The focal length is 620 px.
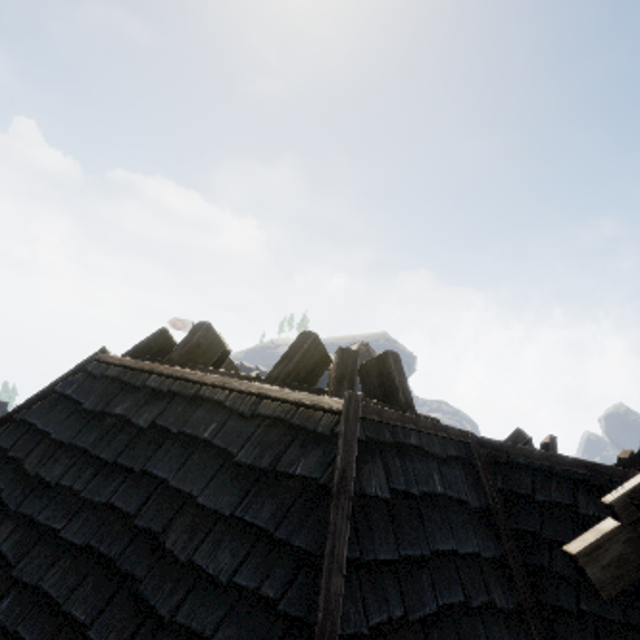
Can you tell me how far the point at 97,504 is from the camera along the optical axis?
3794mm

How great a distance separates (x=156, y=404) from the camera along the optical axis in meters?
4.38

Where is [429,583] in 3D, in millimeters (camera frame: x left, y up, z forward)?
(-595, -1441, 3200)

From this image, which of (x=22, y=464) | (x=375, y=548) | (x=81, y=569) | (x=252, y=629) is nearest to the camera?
(x=252, y=629)

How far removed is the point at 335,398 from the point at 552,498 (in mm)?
1981

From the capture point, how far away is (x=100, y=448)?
13.9 ft

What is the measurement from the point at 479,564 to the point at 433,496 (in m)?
0.54

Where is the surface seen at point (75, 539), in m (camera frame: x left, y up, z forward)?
(1.53, -1.38, 3.56)

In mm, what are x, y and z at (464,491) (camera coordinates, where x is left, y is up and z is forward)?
(-939, -1145, 3985)

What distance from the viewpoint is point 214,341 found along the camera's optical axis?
5227 mm

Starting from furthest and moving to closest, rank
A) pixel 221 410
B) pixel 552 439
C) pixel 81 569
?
pixel 552 439 → pixel 221 410 → pixel 81 569

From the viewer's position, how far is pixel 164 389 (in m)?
4.49

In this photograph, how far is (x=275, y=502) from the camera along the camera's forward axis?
3134mm

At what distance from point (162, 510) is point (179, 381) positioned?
48.1 inches

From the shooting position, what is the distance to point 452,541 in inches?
141

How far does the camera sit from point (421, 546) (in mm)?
3288

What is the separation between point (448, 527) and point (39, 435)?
11.0ft

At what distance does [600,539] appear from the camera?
3.18 meters

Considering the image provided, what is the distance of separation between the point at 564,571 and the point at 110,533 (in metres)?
3.04

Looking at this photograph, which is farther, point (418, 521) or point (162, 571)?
point (418, 521)

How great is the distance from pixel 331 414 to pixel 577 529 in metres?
2.15

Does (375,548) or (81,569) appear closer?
(375,548)

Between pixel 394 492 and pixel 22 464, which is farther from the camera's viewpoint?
pixel 22 464
